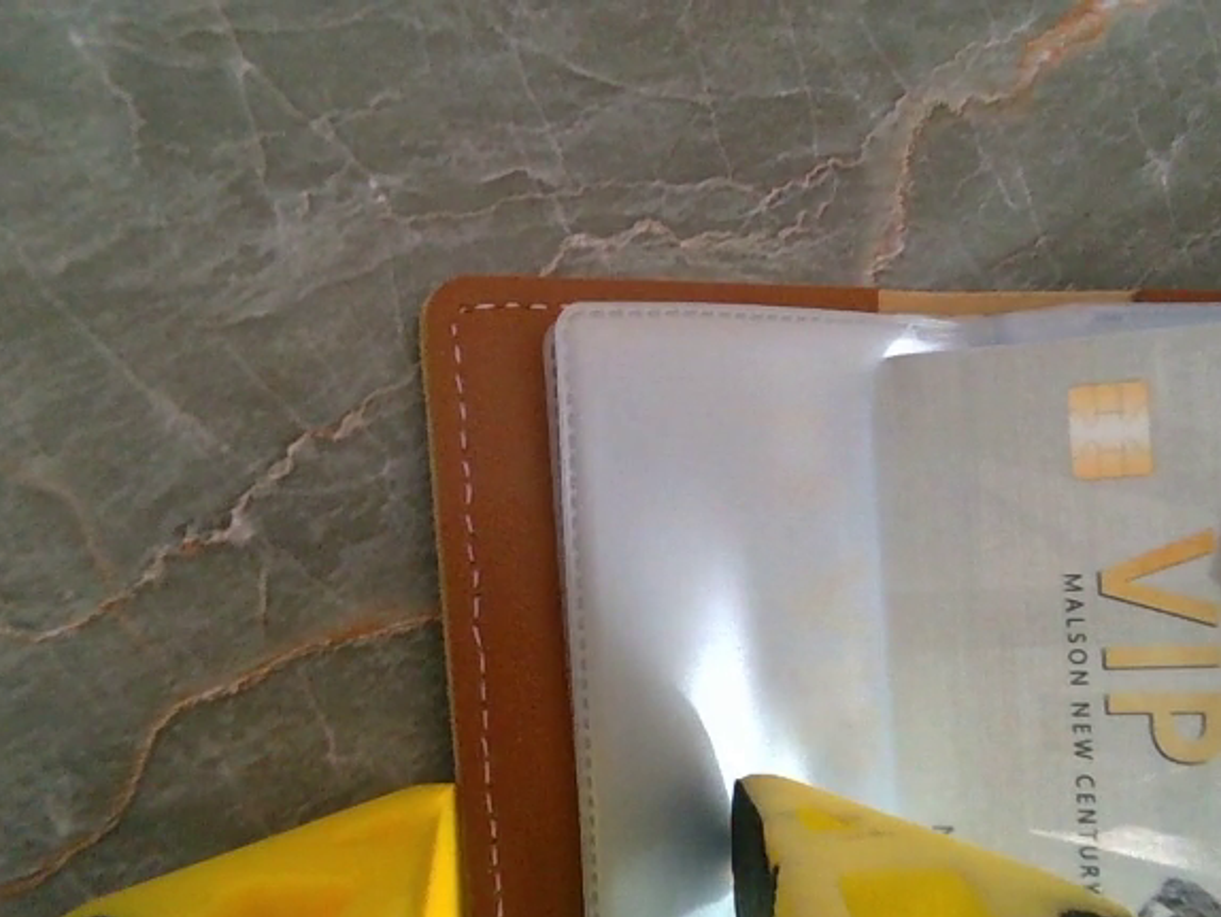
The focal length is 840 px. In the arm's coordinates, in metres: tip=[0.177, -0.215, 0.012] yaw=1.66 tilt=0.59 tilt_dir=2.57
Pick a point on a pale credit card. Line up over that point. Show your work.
Pale credit card: pixel (1119, 639)
Spot straight below the gripper: (608, 822)
Error right in the image ≈ 0.058 m
Error up in the image ≈ 0.019 m
Image right, in the arm's axes = (cos(yaw), sin(yaw)) = (cos(1.66), sin(1.66)) = (-0.089, 0.996)
Image up, in the arm's axes = (-sin(yaw), cos(yaw)) = (-0.996, -0.089)
Move = error right × image right + error up × image up = 0.058 × (-0.089, 0.996) + 0.019 × (-0.996, -0.089) = (-0.024, 0.056) m
New position = tip + move = (0.177, -0.215) + (-0.024, 0.056) = (0.153, -0.159) m
Length of the move = √((-0.024)² + 0.056²) = 0.061 m
Lined up already (within 0.02 m)? 0.061 ≥ 0.02, so no
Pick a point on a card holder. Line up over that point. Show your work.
Card holder: pixel (498, 639)
Spot straight below the gripper: (608, 822)
Error right in the image ≈ -0.011 m
Error up in the image ≈ 0.021 m
Image right, in the arm's axes = (cos(yaw), sin(yaw)) = (cos(1.66), sin(1.66)) = (-0.089, 0.996)
Image up, in the arm's axes = (-sin(yaw), cos(yaw)) = (-0.996, -0.089)
Move = error right × image right + error up × image up = -0.011 × (-0.089, 0.996) + 0.021 × (-0.996, -0.089) = (-0.020, -0.013) m
New position = tip + move = (0.177, -0.215) + (-0.020, -0.013) = (0.157, -0.228) m
Length of the move = √((-0.020)² + (-0.013)²) = 0.024 m
Lined up already (within 0.02 m)? 0.024 ≥ 0.02, so no
